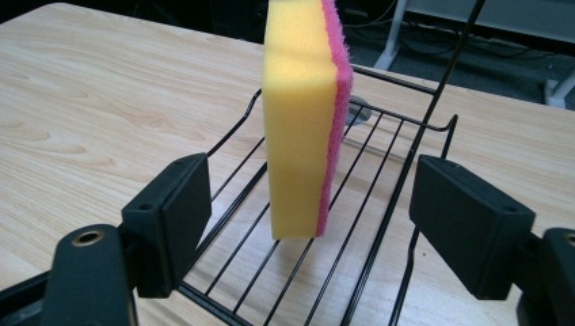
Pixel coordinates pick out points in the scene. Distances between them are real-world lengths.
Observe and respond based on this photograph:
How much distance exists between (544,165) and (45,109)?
491 mm

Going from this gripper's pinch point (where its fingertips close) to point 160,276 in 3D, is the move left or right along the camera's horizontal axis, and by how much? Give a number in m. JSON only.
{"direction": "left", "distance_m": 0.039}

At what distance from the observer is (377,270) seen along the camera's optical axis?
196mm

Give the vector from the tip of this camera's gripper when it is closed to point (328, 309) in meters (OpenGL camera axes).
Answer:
(0.017, -0.084, -0.069)

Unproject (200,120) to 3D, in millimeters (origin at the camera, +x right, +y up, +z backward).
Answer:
(-88, 43, -299)

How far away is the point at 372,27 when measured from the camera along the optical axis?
1752mm

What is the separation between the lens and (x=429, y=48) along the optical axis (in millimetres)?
1605

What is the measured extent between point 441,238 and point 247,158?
0.648 ft

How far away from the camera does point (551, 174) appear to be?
9.62 inches

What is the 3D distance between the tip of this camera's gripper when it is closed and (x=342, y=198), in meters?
0.13

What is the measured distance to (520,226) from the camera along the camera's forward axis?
0.217 ft

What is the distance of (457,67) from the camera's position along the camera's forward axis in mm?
1487

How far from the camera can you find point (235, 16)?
1356 millimetres

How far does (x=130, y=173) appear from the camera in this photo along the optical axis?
0.839 feet

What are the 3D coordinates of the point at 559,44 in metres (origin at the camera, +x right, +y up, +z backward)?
(1.362, 0.592, -1.469)

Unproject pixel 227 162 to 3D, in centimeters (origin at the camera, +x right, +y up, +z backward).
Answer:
(-5.3, 0.0, -26.3)

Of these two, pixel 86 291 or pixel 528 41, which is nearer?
pixel 86 291

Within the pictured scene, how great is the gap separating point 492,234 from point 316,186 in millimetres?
72

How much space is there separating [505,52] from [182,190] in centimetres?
199.6

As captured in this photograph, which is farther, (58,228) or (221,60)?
(221,60)

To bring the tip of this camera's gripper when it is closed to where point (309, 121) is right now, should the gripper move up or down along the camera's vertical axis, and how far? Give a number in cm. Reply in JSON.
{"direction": "up", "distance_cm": 2.1}

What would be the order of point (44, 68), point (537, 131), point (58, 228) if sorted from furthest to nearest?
point (44, 68), point (537, 131), point (58, 228)

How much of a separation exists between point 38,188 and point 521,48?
209.1 cm

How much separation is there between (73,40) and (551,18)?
1.56 meters

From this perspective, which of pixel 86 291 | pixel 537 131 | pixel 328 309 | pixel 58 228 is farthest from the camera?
pixel 537 131

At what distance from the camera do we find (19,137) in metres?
0.29

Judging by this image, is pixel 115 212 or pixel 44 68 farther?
pixel 44 68
